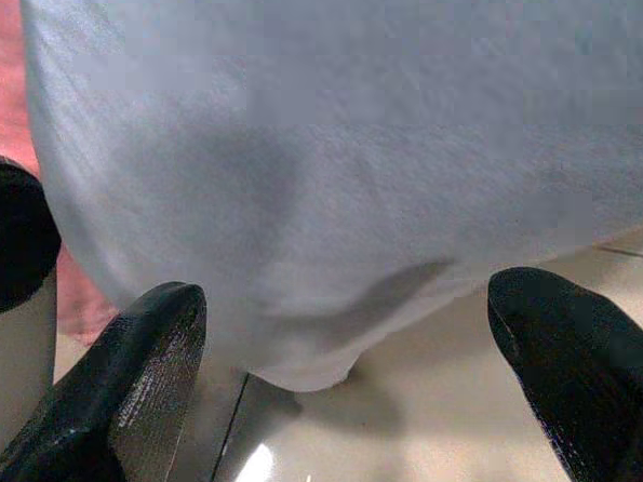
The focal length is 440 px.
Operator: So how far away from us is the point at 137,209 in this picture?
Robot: It's roughly 162 millimetres from the lens.
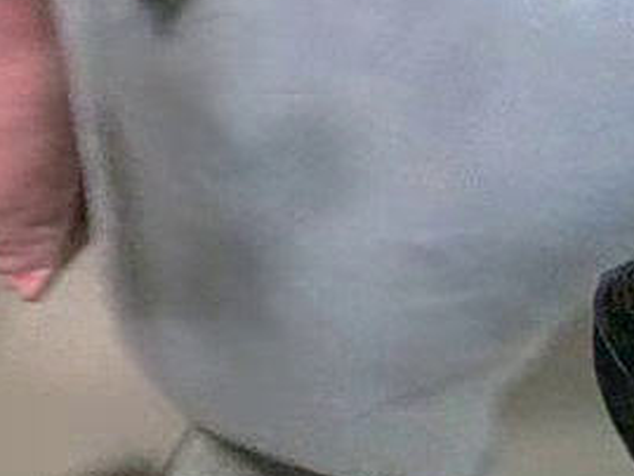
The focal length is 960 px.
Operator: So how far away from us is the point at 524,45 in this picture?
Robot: It's roughly 282 millimetres from the lens.
